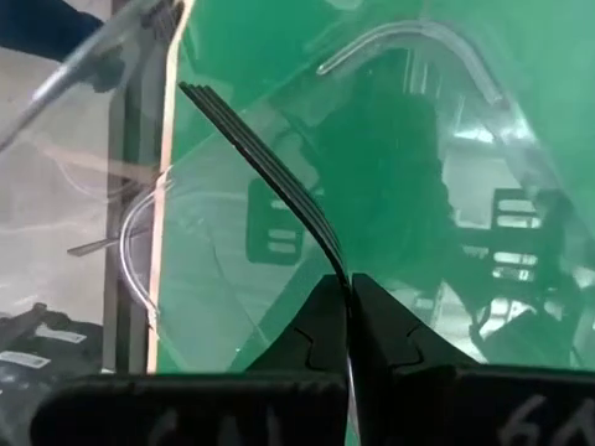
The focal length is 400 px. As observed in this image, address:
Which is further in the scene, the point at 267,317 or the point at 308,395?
the point at 267,317

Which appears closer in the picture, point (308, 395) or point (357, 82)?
point (308, 395)

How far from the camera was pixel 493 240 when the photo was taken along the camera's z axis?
12.9cm

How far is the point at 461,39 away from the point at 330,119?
46 millimetres

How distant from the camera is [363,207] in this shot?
0.135 metres

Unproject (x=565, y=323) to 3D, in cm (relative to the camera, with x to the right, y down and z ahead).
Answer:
(8.7, 3.3, 12.9)

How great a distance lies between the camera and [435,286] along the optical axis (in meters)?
0.135

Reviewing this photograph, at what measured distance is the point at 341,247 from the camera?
0.452 feet

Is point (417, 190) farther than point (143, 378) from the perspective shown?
Yes

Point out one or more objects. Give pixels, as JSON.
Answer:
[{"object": "dark grey fork", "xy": [269, 161]}]

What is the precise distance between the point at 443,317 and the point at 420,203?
4.0cm

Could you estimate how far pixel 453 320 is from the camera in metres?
0.136

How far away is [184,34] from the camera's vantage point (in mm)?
135

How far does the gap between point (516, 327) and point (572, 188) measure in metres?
0.048

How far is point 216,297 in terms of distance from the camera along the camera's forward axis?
0.506 feet

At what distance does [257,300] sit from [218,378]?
11.6cm

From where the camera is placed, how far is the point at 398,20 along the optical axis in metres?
0.123

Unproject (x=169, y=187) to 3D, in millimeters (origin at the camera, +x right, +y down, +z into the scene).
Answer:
(-48, -13, 149)
